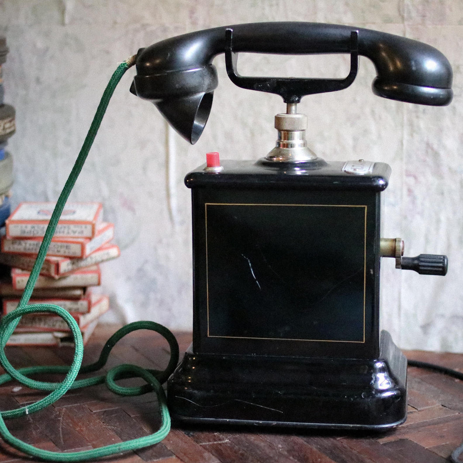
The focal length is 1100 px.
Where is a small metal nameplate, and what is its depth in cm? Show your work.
Location: (358, 167)
Edges: (342, 167), (372, 167)
Apparent span = 372 - 342 = 30 px
Physical span ≈ 2.3 cm
Depth = focal length * physical span / apparent span = 1100 * 2.3 / 30 = 84.3 cm
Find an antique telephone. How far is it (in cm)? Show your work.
Location: (288, 239)
Edges: (283, 22), (294, 425)
Apparent span = sqrt((294 - 283)^2 + (425 - 22)^2) = 403 px
Physical span ≈ 30.4 cm
Depth = focal length * physical span / apparent span = 1100 * 30.4 / 403 = 83.0 cm
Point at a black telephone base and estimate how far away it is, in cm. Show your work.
Location: (291, 390)
Edges: (167, 390), (404, 390)
Apparent span = 404 - 167 = 237 px
Physical span ≈ 17.9 cm
Depth = focal length * physical span / apparent span = 1100 * 17.9 / 237 = 83.1 cm
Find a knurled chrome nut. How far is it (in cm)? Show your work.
Location: (291, 122)
Edges: (275, 122), (306, 122)
Apparent span = 306 - 275 = 31 px
Physical span ≈ 2.4 cm
Depth = focal length * physical span / apparent span = 1100 * 2.4 / 31 = 85.2 cm
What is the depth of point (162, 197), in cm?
109.6
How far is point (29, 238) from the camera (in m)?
1.02
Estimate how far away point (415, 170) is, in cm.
103.4
